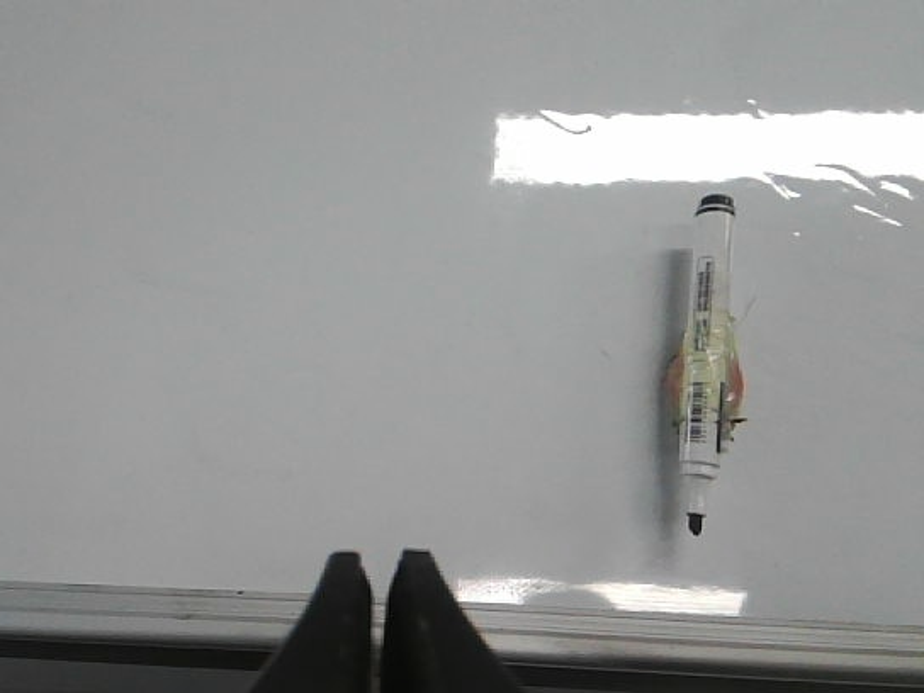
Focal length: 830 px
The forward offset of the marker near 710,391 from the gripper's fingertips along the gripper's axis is 195mm.
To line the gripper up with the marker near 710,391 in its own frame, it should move 127mm right and 45mm down.
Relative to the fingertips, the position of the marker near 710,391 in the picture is higher.
